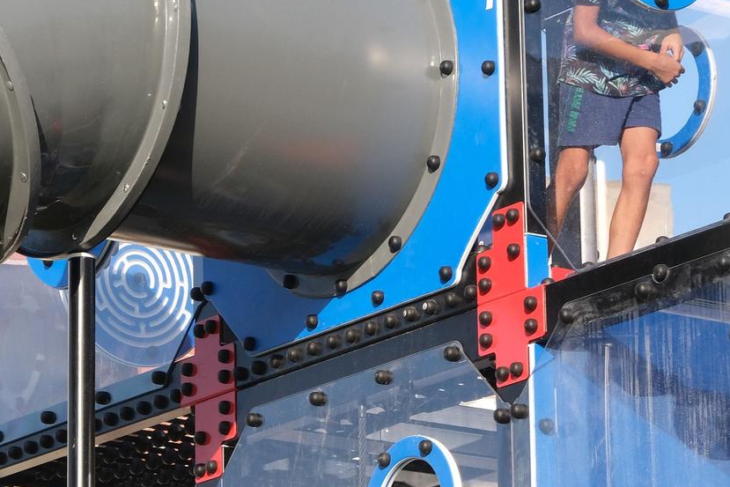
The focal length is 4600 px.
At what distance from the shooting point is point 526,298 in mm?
11489

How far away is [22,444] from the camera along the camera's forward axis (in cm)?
1591

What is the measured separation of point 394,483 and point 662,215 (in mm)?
1001

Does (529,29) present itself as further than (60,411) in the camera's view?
No

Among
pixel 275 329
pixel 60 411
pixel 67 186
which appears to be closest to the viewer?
pixel 67 186

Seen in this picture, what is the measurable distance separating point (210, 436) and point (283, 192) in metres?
1.64

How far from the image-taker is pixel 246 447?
13193mm

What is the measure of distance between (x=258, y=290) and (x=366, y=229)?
1.01m

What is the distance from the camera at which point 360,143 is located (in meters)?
12.1

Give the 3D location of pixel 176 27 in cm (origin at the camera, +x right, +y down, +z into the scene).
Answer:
(-45, -52, 1103)

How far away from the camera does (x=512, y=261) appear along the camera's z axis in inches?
460

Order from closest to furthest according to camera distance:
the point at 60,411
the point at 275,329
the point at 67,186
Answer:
the point at 67,186 < the point at 275,329 < the point at 60,411

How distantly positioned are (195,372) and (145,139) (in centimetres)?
272

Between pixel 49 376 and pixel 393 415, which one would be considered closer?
pixel 393 415

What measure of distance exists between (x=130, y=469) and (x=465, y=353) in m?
5.43

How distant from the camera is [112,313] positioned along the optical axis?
48.9 feet

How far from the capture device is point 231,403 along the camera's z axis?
44.1 feet

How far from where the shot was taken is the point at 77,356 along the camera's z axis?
10.8 m

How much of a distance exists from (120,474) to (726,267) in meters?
7.30

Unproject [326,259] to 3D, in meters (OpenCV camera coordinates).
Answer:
(-0.11, 0.04, 12.62)

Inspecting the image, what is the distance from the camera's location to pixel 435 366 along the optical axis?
1200 centimetres

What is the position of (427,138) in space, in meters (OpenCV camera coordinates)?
(0.17, -0.28, 12.36)

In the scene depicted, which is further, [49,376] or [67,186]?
[49,376]
